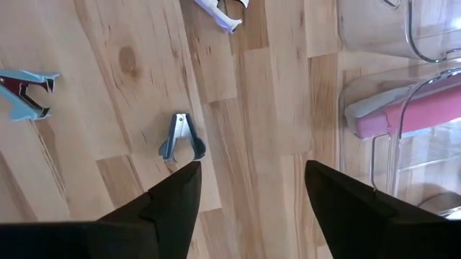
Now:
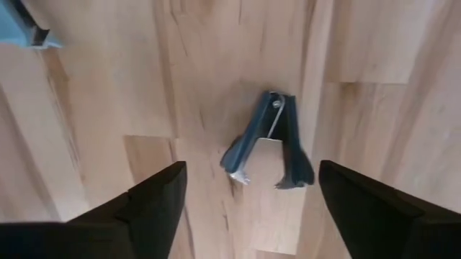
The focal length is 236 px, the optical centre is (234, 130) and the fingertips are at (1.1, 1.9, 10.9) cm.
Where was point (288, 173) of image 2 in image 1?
[195, 151]
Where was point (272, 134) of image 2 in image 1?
[183, 134]
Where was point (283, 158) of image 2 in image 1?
[191, 145]
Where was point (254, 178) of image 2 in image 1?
[180, 160]
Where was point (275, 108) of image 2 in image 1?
[180, 121]
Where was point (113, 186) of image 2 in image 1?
[92, 199]
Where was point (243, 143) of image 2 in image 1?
[168, 142]
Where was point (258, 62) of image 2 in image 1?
[167, 101]
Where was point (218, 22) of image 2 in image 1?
[142, 86]
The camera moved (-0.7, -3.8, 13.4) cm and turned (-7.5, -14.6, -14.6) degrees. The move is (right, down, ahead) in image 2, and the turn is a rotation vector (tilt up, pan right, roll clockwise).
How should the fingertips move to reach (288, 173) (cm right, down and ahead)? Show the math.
In image 1: (195, 151)
Lens distortion: small
Without the rotation = (195, 151) rotated by (7.5, 14.6, 14.6) degrees = (255, 117)
Parallax in y = 117 − 173 = -56 px
Pixels from centre = 117 − 130 = -13 px
Depth = (focal length × move down − pixels from centre × move ahead) ÷ parallax = (236 × (-3.8) − (-13) × 13.4) ÷ (-56) = (-896.8 − (-174.2)) ÷ (-56) = -722.6 ÷ (-56) = 12.9 cm
Right of the camera = (x − centre x) × depth ÷ focal length = (288 − 234) × 12.9 ÷ 236 = 3.0 cm
Down from the camera = (y − centre y) × depth ÷ focal length = (173 − 130) × 12.9 ÷ 236 = 2.4 cm
Offset = (right, down, depth) − fingertips = (3.0, 2.4, 12.9) − (1.1, 1.9, 10.9) = (1.9, 0.5, 2.0) cm
If I closed now, would that point be between the fingertips? no
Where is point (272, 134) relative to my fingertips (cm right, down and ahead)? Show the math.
In image 1: (183, 134)
Lens distortion: small
Without the rotation = (183, 134) rotated by (7.5, 14.6, 14.6) degrees = (248, 98)
Parallax in y = 98 − 134 = -36 px
Pixels from centre = 98 − 130 = -32 px
Depth = (focal length × move down − pixels from centre × move ahead) ÷ parallax = (236 × (-3.8) − (-32) × 13.4) ÷ (-36) = (-896.8 − (-428.8)) ÷ (-36) = -468 ÷ (-36) = 13.0 cm
Right of the camera = (x − centre x) × depth ÷ focal length = (272 − 234) × 13.0 ÷ 236 = 2.1 cm
Down from the camera = (y − centre y) × depth ÷ focal length = (134 − 130) × 13.0 ÷ 236 = 0.2 cm
Offset = (right, down, depth) − fingertips = (2.1, 0.2, 13.0) − (1.1, 1.9, 10.9) = (1.0, -1.7, 2.1) cm
If I closed now, would that point be between the fingertips? no
